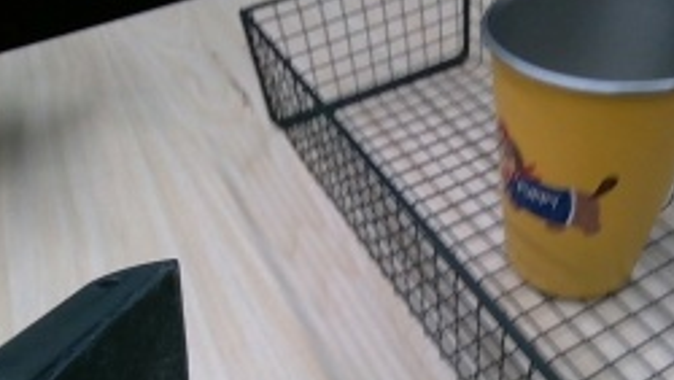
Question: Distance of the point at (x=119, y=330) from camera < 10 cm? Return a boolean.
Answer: true

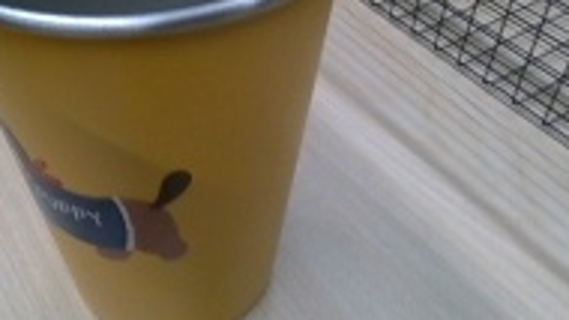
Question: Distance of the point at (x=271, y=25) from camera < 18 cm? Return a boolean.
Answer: true

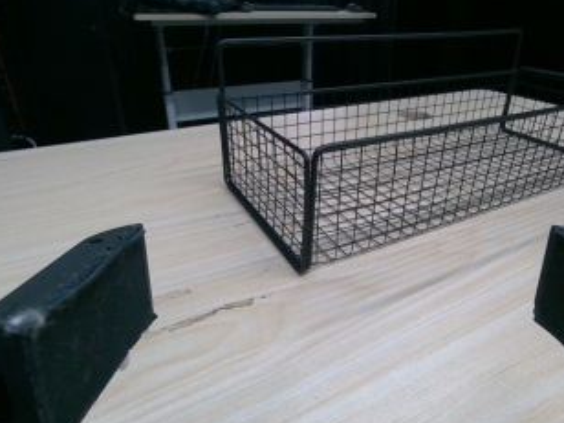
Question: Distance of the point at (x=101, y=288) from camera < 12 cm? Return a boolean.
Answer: true

